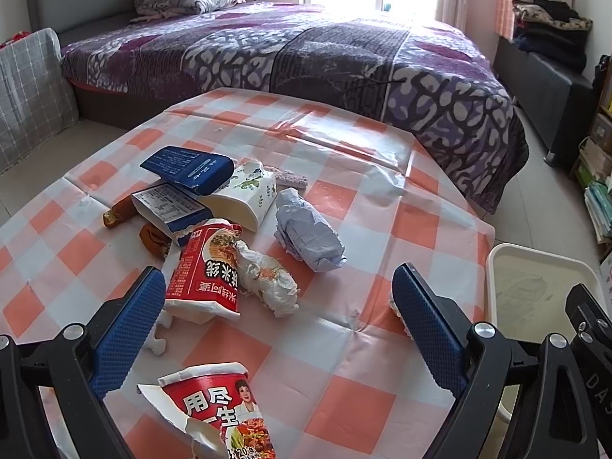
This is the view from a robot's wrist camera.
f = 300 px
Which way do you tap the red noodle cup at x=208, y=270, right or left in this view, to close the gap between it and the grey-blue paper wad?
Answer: right
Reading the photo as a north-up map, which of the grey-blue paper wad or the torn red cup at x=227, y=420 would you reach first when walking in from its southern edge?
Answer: the torn red cup
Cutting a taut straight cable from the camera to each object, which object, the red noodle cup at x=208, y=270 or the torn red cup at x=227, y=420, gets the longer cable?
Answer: the red noodle cup
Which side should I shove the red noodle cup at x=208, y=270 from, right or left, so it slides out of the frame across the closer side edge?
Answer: right
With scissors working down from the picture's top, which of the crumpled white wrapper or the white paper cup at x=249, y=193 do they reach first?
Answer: the white paper cup
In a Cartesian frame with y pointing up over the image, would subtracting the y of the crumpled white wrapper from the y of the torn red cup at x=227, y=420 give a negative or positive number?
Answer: negative
